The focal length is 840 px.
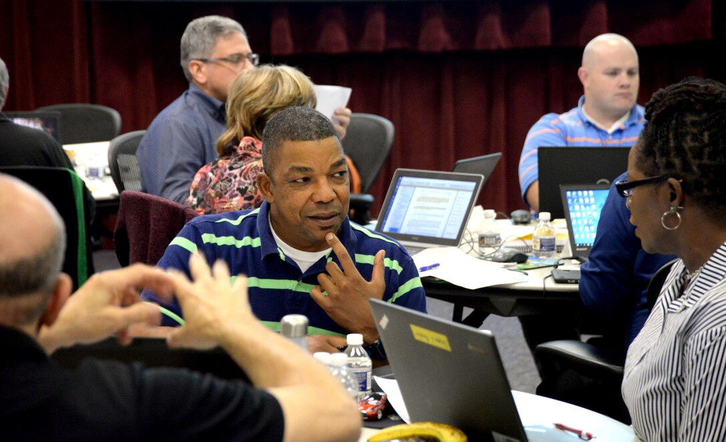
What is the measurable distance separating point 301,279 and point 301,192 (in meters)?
0.20

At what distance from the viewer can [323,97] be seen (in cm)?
377

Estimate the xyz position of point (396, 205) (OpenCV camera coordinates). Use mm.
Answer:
(131, -64, 3338)

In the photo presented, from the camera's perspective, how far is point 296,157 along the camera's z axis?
1988 millimetres

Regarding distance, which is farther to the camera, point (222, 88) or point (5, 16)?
point (5, 16)

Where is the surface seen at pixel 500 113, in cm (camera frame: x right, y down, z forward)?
(100, -78, 611)

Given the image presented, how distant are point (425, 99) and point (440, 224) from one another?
3089mm

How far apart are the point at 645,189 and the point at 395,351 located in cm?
60

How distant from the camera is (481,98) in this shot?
616cm

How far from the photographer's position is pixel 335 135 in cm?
203

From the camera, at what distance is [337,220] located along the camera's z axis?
1975 millimetres

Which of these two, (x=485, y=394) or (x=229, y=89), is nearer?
(x=485, y=394)

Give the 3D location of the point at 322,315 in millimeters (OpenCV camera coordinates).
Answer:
(-95, 221, 1973)

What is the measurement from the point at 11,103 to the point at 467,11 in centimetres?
342

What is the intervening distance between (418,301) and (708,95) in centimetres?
80

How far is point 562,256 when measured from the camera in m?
3.17

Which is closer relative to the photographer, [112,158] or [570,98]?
[112,158]

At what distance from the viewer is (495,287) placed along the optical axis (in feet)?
9.29

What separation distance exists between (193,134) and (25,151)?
25.7 inches

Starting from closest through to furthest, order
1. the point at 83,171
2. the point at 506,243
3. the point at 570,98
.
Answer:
the point at 506,243 < the point at 83,171 < the point at 570,98

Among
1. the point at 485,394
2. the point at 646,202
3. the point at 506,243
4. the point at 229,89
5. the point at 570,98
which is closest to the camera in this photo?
the point at 485,394

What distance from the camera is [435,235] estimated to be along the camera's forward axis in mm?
3266

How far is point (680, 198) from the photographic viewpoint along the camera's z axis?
1563 mm
